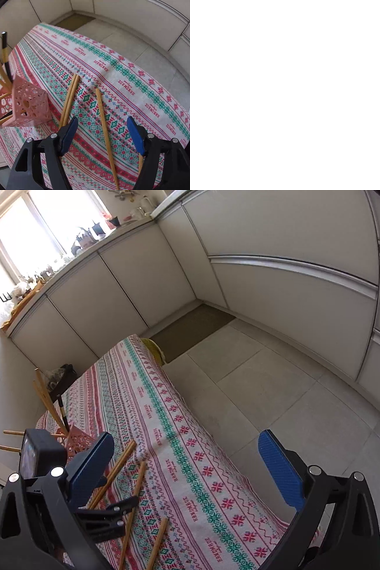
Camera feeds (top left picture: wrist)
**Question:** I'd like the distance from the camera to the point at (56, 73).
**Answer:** 19.7 cm or so.

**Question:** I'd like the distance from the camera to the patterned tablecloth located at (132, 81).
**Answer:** 16.7 cm or so.

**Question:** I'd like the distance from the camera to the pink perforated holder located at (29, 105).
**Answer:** 11.4 cm or so.

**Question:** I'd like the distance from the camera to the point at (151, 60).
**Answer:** 51.7 cm or so.

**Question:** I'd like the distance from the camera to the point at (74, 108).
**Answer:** 16.9 cm or so.

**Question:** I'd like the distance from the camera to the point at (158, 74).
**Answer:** 48.9 cm or so.

